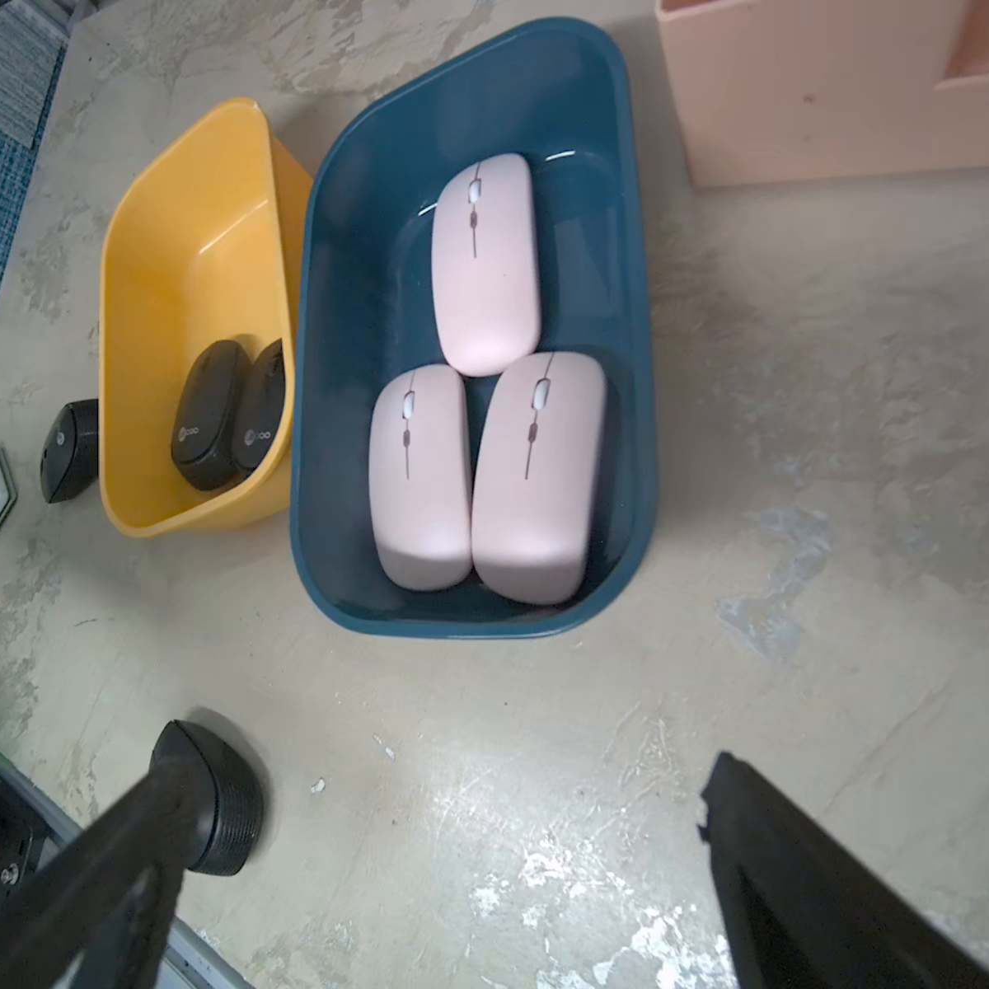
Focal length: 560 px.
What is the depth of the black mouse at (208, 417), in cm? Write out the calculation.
Actual size ≈ 9.7 cm
Edge pixels: (200, 489), (217, 341)
Apparent size = √((217 − 200)² + (489 − 341)²) = 149 px
Depth = focal length × actual size / apparent size = 560 × 9.7 / 149 = 36.5 cm
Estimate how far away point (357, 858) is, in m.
0.292
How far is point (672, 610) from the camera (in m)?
0.238
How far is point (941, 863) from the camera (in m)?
0.186
